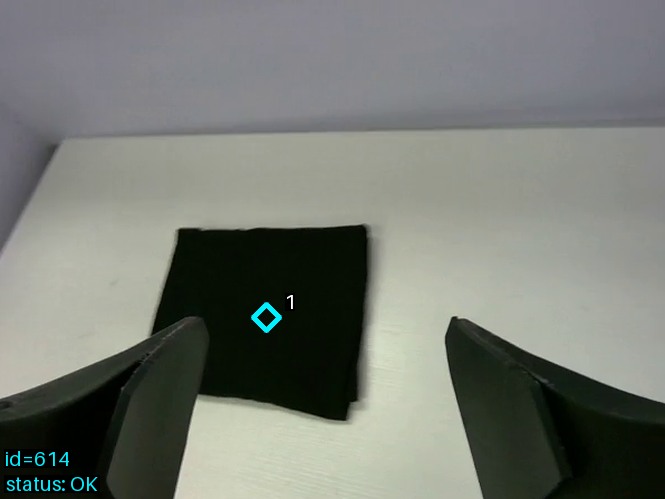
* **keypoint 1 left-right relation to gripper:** left
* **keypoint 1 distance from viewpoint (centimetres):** 56
